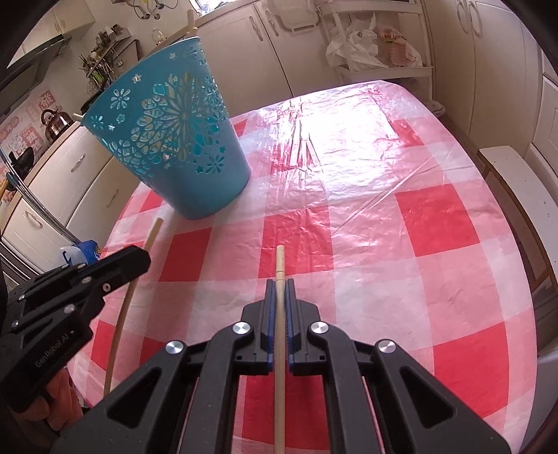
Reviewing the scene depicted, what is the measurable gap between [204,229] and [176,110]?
0.117m

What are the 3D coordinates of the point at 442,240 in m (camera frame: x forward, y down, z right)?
(0.115, 0.005, 0.110)

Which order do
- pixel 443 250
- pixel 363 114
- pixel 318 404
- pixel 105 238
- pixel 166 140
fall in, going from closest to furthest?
pixel 318 404 < pixel 443 250 < pixel 166 140 < pixel 363 114 < pixel 105 238

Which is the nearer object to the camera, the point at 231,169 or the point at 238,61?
the point at 231,169

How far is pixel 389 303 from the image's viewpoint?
4.33 inches

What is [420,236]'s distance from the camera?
12.4 centimetres

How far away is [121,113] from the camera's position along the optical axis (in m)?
0.105

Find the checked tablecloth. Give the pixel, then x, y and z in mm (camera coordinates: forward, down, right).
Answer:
(366,196), at (160, -30, 69)

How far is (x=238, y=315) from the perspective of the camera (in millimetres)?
141

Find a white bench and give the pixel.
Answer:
[523, 196]

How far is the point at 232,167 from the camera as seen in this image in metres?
0.199

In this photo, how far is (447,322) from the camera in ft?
0.286

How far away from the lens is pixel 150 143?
5.27 inches

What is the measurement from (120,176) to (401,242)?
152.4 centimetres

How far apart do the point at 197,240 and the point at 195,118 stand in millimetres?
114

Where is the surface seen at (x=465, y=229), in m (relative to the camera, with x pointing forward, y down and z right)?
(0.111, -0.003, 0.131)

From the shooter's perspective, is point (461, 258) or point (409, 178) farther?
point (409, 178)

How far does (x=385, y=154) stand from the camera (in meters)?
0.176

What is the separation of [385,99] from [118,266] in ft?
1.156
